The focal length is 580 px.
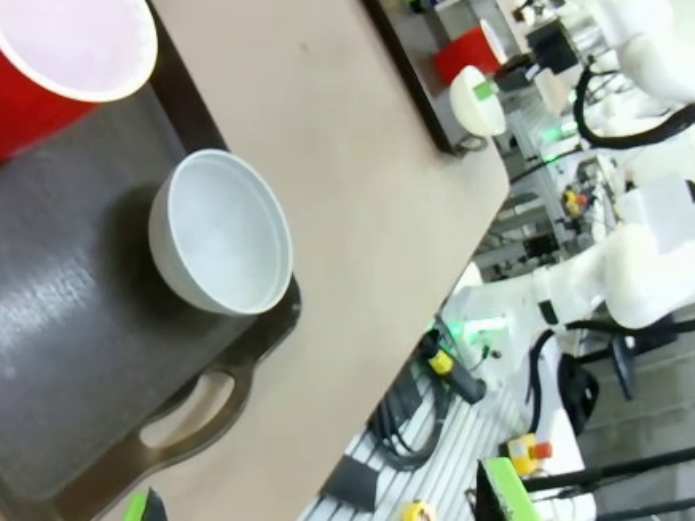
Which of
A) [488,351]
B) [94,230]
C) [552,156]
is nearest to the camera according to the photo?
[94,230]

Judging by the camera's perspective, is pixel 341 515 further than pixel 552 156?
No

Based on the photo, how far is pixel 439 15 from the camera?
106.0cm

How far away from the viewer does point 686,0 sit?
3.180 metres

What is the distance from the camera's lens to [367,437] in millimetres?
764

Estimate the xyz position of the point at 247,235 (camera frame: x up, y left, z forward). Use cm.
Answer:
(1.9, 7.2, 41.4)

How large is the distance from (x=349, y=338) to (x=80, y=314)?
0.276 m

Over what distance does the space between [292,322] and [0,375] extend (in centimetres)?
22.2

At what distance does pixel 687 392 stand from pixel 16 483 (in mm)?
3366

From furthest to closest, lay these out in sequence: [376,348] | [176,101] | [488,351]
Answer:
[488,351]
[376,348]
[176,101]

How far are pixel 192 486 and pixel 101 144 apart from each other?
0.764 feet

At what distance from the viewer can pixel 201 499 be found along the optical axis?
34.5 centimetres

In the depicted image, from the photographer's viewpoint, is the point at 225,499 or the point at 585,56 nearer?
the point at 225,499

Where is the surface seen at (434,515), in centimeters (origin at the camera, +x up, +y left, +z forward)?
(-40.3, -14.4, 85.3)

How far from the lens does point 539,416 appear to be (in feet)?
3.998

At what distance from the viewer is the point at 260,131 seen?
19.97 inches

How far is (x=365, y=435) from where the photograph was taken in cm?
76.1

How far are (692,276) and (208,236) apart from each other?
0.776 metres

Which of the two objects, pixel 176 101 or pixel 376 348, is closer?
pixel 176 101

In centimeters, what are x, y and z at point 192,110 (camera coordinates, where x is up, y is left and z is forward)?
(11.4, 11.6, 41.5)

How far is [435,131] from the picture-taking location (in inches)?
34.01

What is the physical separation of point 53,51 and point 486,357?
38.41 inches

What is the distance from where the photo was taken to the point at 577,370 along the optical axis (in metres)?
2.991
